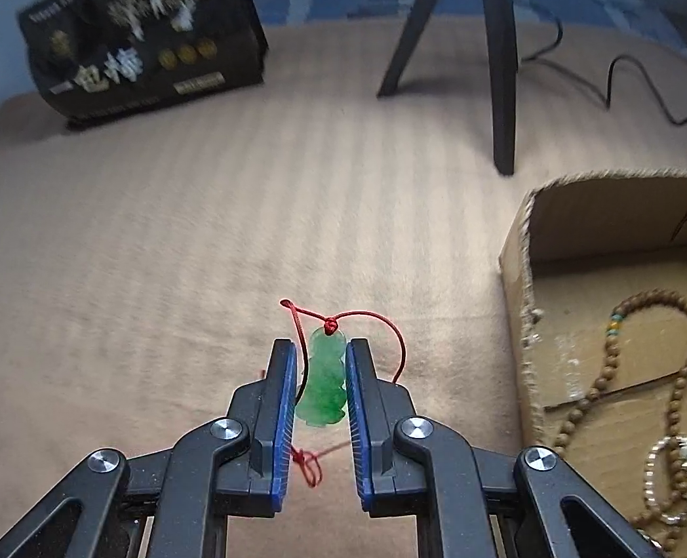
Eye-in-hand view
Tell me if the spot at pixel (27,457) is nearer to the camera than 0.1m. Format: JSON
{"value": false}
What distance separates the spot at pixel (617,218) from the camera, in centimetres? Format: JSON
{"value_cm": 17}
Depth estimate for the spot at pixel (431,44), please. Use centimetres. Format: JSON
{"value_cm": 33}
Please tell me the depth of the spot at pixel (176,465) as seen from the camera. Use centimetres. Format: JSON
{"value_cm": 7}
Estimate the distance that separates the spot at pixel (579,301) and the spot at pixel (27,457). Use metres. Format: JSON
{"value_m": 0.35}
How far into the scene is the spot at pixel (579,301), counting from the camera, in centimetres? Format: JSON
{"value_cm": 19}
